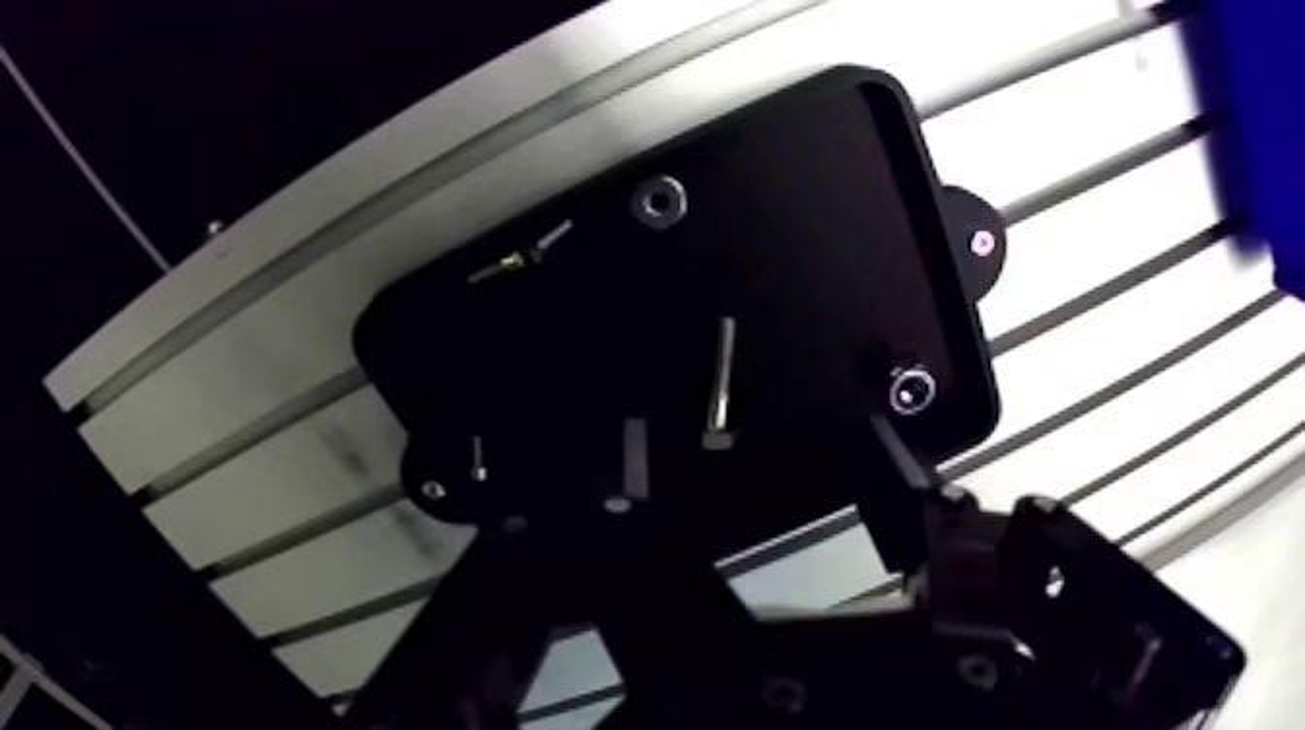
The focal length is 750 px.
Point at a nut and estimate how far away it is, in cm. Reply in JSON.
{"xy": [661, 200], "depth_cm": 23.5}
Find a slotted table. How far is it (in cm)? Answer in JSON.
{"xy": [253, 428], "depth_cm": 28.6}
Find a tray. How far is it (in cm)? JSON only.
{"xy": [816, 212], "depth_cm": 23.7}
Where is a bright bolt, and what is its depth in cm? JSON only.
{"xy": [719, 379], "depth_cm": 25.4}
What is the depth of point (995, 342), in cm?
27.0
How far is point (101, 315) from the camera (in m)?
0.25
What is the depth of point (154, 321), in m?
0.26
